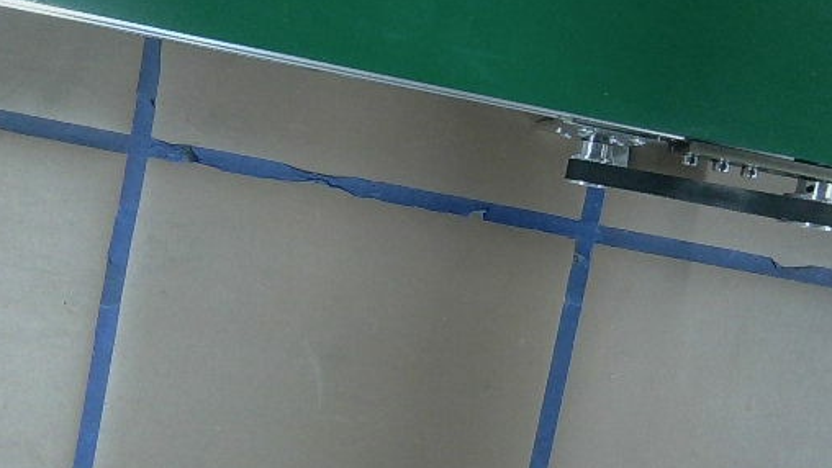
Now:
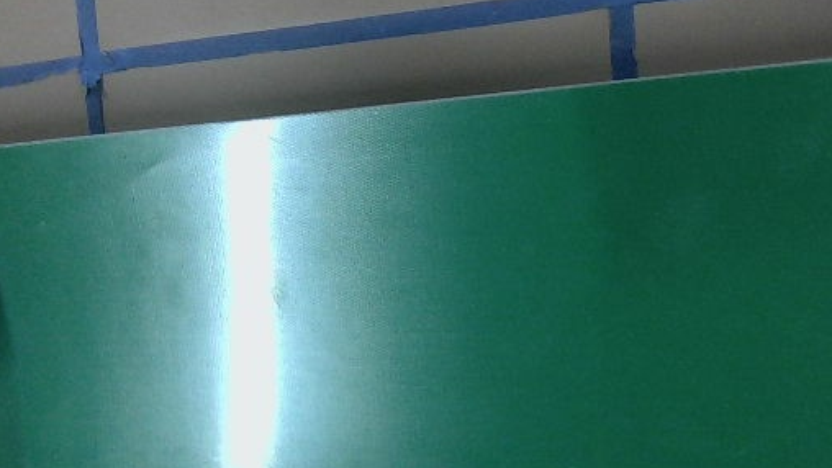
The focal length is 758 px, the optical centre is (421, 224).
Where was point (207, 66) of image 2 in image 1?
out of view
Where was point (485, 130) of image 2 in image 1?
out of view
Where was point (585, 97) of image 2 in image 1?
out of view
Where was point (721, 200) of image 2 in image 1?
out of view
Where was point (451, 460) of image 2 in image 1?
out of view
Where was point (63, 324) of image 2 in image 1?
out of view
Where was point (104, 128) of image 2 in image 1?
out of view
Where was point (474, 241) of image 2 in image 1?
out of view
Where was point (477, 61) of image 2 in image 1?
out of view
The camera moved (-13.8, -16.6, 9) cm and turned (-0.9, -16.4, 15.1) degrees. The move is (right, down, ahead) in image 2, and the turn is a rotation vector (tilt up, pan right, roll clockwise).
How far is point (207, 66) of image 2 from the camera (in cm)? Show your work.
Match in image 1: out of view, so can't triangulate
Depth ≈ 34.7 cm
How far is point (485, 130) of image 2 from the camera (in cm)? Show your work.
Match in image 1: out of view, so can't triangulate
Depth ≈ 25.2 cm
